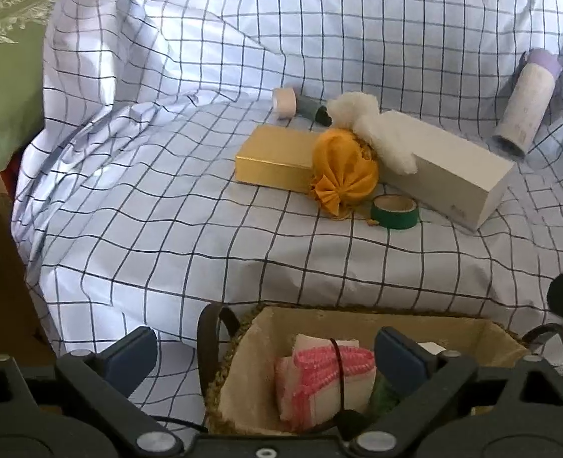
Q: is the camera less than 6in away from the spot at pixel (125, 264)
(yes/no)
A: No.
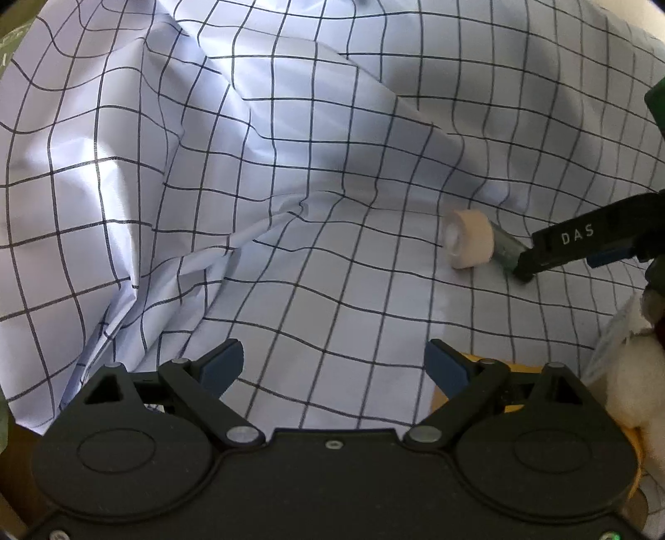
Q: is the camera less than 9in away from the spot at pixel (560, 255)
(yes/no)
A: Yes.
